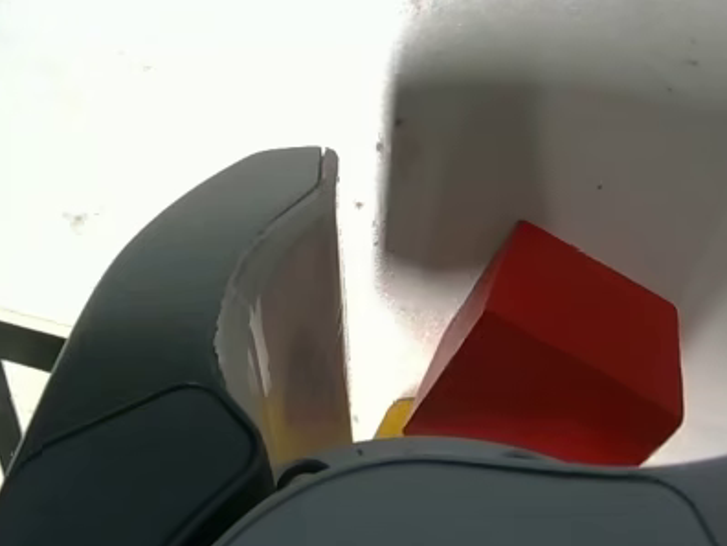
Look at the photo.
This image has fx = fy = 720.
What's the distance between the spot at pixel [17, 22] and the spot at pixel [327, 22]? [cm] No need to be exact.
9

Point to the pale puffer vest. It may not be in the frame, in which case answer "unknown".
unknown

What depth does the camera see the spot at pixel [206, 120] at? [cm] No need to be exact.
18

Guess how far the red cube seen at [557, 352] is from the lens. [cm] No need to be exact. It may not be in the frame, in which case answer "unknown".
13

